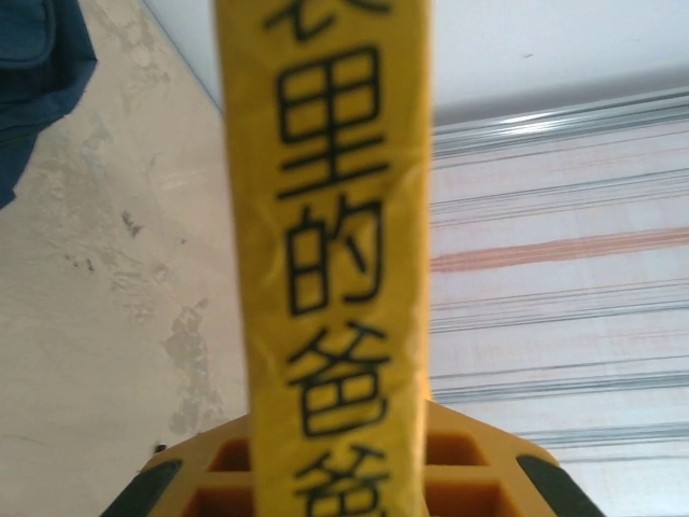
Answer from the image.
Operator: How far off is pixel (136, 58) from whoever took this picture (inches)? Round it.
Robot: About 18 inches
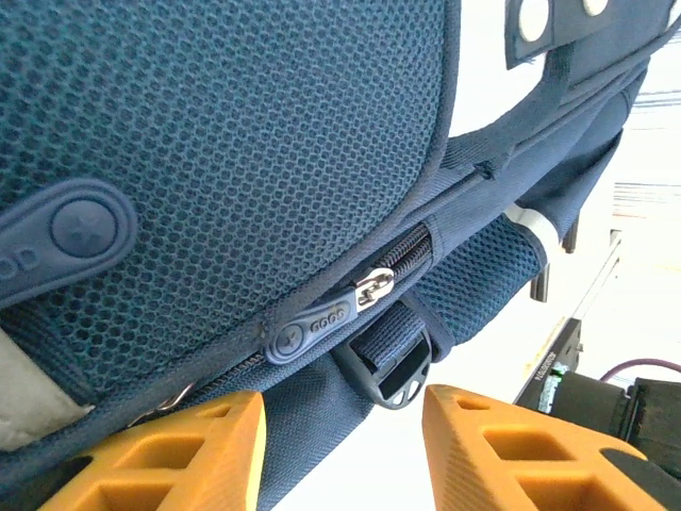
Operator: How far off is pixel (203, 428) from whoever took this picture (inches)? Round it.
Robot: About 3 inches
